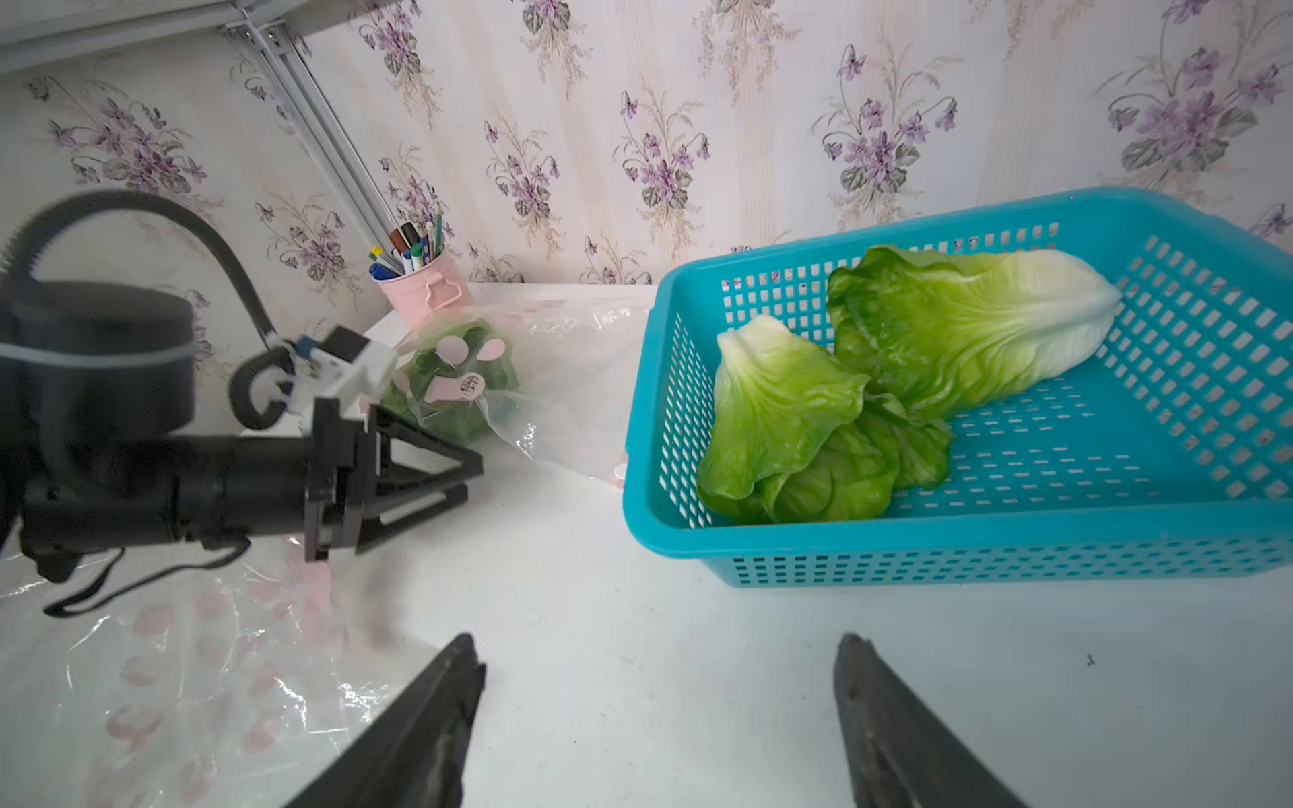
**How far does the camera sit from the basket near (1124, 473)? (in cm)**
~28.1 cm

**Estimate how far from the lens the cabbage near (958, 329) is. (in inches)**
~11.8 in

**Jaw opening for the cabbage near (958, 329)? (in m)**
~0.098 m

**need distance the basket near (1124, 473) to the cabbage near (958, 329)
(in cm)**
~12.7 cm

